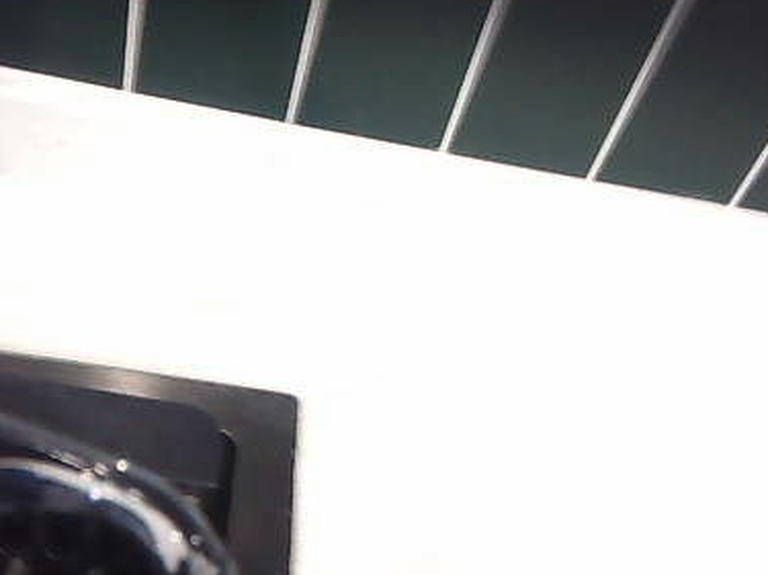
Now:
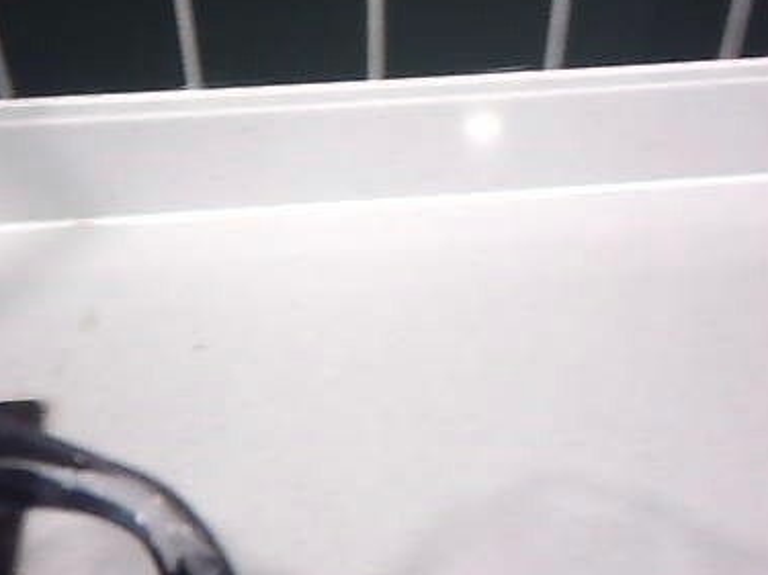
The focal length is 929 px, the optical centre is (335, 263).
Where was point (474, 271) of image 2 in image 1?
[634, 359]
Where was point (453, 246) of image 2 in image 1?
[616, 332]
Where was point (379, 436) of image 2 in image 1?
[569, 489]
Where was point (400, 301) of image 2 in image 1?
[577, 373]
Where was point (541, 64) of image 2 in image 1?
[723, 201]
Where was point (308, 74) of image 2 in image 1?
[538, 163]
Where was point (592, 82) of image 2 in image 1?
[761, 227]
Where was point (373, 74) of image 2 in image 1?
[589, 176]
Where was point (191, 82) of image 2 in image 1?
[443, 147]
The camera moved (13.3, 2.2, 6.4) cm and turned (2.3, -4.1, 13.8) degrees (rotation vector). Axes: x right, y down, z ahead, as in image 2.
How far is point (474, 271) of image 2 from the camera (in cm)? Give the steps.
In image 1: (634, 359)
Lens distortion: small
Without the rotation = (634, 359) rotated by (-2.3, 4.1, -13.8) degrees = (729, 315)
Shift in x = 729 - 474 = 255 px
Pixels from centre = 729 - 335 = 394 px
Depth = (focal length · move right - pixels from centre · move ahead) / shift = (929 · 13.3 - 394 · 6.4) / 255 = (12355.7 - 2521.6) / 255 = 9834.1 / 255 = 38.6 cm
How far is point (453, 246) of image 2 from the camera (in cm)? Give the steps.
In image 1: (616, 332)
Lens distortion: small
Without the rotation = (616, 332) rotated by (-2.3, 4.1, -13.8) degrees = (704, 292)
Shift in x = 704 - 453 = 251 px
Pixels from centre = 704 - 335 = 369 px
Depth = (focal length · move right - pixels from centre · move ahead) / shift = (929 · 13.3 - 369 · 6.4) / 251 = (12355.7 - 2361.6) / 251 = 9994.1 / 251 = 39.8 cm
